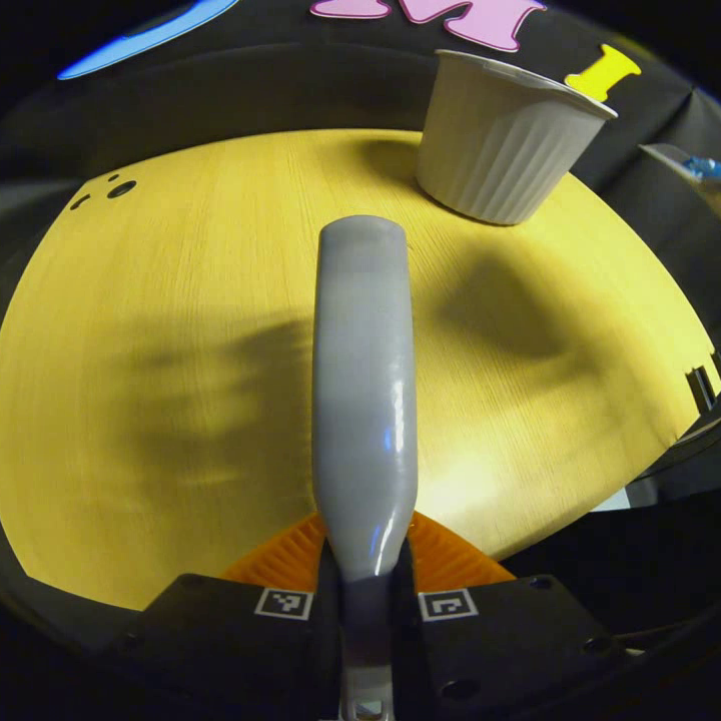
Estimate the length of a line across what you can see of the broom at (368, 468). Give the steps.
True size ≈ 3.6 cm
Edge pixels: (313, 468), (417, 468)
Size in the image = 417 - 313 = 104 px
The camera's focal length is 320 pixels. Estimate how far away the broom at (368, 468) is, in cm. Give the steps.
Distance from the camera = focal length · true size / size in the image = 320 · 3.6 / 104 = 11.1 cm
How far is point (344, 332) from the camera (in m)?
0.11
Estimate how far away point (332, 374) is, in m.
0.11
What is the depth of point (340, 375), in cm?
10.9
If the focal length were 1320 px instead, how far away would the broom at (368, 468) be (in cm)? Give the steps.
Distance from the camera = focal length · true size / size in the image = 1320 · 3.6 / 104 = 45.7 cm
